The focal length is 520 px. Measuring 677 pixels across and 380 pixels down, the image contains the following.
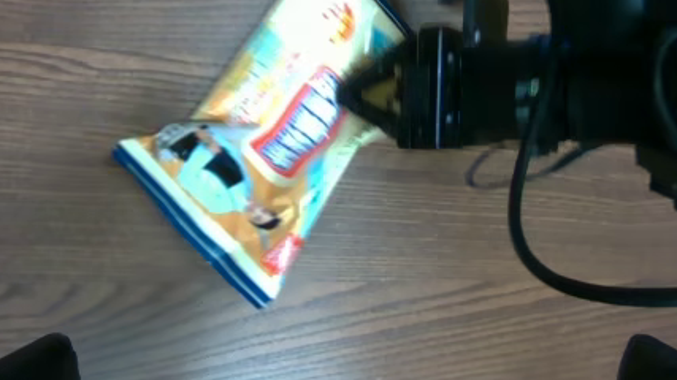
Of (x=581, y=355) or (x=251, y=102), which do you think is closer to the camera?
(x=251, y=102)

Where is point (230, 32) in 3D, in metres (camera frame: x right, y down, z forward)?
(-0.077, -0.113, 0.366)

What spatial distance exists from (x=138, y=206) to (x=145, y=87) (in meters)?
0.083

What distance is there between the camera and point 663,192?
8.51 inches

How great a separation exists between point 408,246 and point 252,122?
159 millimetres

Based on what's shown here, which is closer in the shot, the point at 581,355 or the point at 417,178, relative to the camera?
the point at 417,178

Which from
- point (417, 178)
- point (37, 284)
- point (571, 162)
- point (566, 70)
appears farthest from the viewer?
point (571, 162)

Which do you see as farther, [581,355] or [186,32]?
[581,355]

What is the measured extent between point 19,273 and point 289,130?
208 millimetres

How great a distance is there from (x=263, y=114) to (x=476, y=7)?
0.153m

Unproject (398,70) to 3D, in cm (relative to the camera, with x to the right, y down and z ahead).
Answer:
(3.5, -7.0, 30.2)

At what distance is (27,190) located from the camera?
0.345 metres

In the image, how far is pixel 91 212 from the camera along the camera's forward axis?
0.356 m

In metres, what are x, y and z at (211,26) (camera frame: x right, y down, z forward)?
(-0.090, -0.116, 0.363)

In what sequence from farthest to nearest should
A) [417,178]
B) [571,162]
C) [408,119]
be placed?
[571,162], [417,178], [408,119]

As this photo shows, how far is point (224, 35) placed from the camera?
1.199 feet

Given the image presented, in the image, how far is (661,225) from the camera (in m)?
0.472

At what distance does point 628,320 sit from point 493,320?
140 mm

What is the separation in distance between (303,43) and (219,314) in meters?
0.206

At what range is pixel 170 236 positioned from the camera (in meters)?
0.370

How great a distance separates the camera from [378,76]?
1.066 feet

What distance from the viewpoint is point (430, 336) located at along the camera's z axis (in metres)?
0.426

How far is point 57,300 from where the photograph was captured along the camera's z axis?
0.356 m
